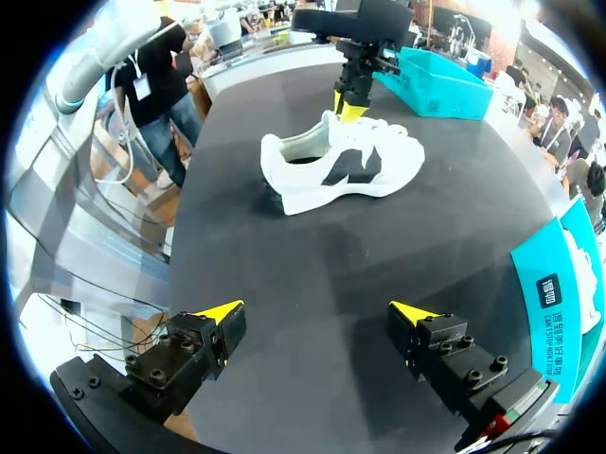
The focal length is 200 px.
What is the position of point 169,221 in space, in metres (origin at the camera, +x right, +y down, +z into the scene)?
(-1.253, -0.093, 1.366)

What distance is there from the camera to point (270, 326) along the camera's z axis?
25.3 centimetres

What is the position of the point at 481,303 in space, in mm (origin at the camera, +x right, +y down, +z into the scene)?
(266, 114, 224)

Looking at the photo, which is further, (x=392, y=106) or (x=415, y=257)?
(x=392, y=106)

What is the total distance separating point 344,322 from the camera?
247mm

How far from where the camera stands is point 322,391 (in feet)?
0.67

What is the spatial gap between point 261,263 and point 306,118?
38.2 centimetres

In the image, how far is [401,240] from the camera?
11.33 inches

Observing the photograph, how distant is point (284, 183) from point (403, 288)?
228 mm

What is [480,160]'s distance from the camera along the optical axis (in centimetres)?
34.8

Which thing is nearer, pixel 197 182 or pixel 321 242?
pixel 321 242

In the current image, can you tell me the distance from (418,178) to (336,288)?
0.845ft

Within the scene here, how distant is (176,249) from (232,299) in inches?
6.83

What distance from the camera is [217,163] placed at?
419mm

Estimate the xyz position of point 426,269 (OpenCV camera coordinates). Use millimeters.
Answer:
(165, 55, 264)

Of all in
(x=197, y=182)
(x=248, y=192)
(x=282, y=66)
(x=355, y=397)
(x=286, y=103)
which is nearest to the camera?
(x=355, y=397)

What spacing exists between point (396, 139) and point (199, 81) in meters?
2.11

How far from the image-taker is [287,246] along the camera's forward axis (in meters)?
0.30

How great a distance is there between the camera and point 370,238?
295 mm

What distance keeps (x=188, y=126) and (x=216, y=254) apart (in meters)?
1.06

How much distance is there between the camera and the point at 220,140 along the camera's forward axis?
0.46m

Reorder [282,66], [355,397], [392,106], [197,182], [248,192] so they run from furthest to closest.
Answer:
[282,66], [392,106], [197,182], [248,192], [355,397]

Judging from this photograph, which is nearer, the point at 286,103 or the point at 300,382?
the point at 300,382
